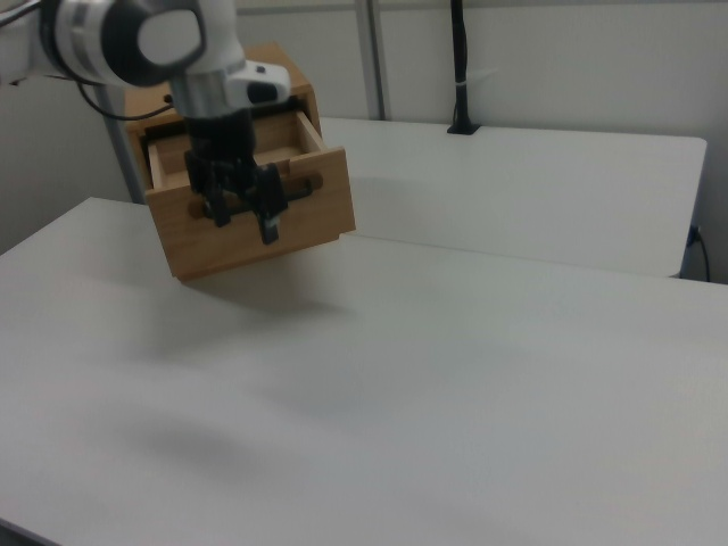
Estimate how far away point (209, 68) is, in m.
0.722
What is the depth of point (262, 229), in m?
0.827
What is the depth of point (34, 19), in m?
0.667
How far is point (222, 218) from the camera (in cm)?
89.3
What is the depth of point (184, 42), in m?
0.662
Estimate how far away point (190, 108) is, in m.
0.743
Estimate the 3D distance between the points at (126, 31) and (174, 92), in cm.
12.6
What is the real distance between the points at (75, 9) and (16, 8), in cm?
8.0
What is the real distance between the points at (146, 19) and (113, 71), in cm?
5.6
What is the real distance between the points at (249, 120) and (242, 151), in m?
0.037
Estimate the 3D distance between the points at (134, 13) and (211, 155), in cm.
19.0
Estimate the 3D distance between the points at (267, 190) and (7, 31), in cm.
29.6
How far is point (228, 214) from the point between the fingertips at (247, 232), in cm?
4.6
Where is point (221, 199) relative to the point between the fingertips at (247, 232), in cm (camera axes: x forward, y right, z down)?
0.9, -3.5, -4.3
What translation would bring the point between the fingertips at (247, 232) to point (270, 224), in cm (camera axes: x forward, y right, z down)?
-5.1, 3.6, -0.6
